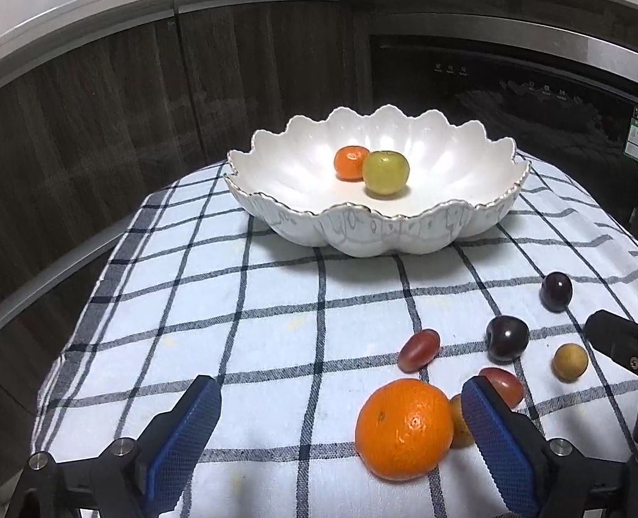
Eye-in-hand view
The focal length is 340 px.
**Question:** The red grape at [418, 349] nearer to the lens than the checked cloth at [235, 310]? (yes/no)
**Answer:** yes

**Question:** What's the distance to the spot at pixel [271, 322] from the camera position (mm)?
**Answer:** I'd estimate 224 mm.

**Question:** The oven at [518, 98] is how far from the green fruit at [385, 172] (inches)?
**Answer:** About 14.6 in, straight-line.

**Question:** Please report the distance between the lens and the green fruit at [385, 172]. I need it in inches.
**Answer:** Its depth is about 12.2 in.

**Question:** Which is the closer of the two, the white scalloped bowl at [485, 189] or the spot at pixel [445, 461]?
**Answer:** The closer one is the spot at pixel [445, 461].

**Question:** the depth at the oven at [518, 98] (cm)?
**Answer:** It's about 45.5 cm away.

